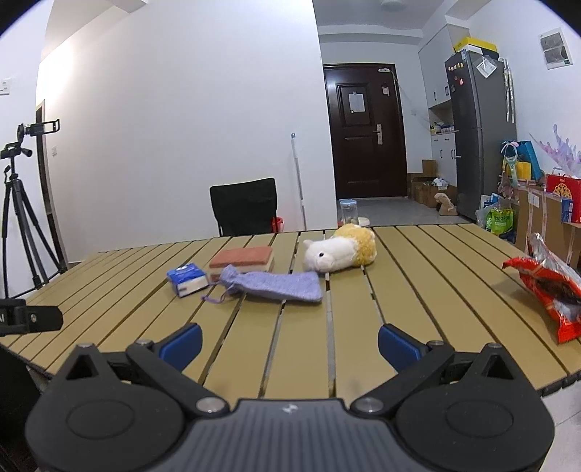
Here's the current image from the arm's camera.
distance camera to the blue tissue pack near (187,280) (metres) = 0.390
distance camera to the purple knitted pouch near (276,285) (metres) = 0.349
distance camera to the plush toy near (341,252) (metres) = 0.397
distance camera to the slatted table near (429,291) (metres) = 0.329
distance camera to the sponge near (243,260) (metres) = 0.421
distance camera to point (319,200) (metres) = 1.781
